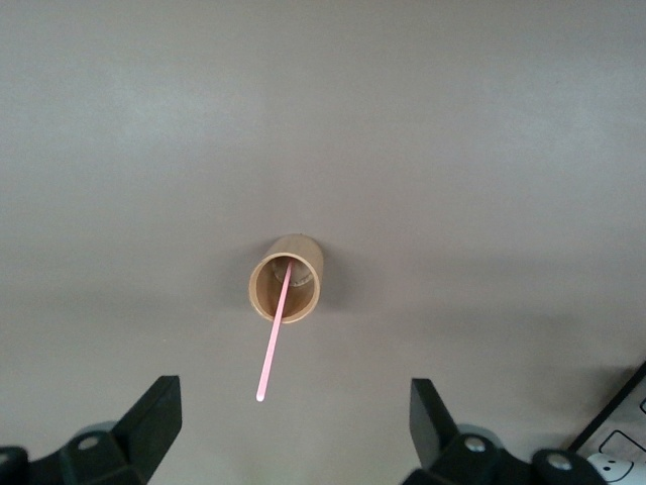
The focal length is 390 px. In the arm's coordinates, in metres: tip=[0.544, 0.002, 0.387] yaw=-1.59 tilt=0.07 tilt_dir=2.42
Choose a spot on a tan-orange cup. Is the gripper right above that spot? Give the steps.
Tan-orange cup: at (304, 250)
Spot straight below the gripper: (326, 240)
Error right in the image ≈ -0.025 m
Error up in the image ≈ 0.002 m
Image right, in the arm's axes = (cos(yaw), sin(yaw)) = (cos(-1.59), sin(-1.59)) = (-0.019, -1.000)
Image up, in the arm's axes = (-sin(yaw), cos(yaw)) = (1.000, -0.019)
Move = error right * image right + error up * image up = -0.025 * (-0.019, -1.000) + 0.002 * (1.000, -0.019) = (0.002, 0.025) m
New position = tip + move = (0.544, 0.002) + (0.002, 0.025) = (0.546, 0.027) m
Distance to move = sqrt(0.002^2 + 0.025^2) = 0.025 m
Lined up (within 0.02 m)? 0.025 >= 0.02, so no
